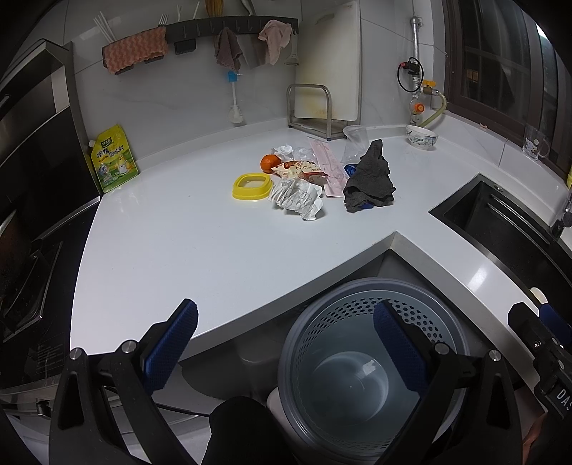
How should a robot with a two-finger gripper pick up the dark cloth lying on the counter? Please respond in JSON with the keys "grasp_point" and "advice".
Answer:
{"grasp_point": "a raised fold of the cloth", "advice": "Pinch the fold firmly and lift straight up, taking care not to catch neighbouring items."}
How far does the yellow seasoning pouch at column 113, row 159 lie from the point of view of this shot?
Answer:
~45.5 cm
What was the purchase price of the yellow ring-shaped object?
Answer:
The photo does not reveal its price.
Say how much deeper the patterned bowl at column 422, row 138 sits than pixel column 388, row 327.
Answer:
~44.4 cm
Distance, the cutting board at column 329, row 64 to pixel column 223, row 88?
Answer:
~32.7 cm
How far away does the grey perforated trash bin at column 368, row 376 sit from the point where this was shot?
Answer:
~38.4 cm
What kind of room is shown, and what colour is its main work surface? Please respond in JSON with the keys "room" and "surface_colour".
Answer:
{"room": "kitchen", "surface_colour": "white"}
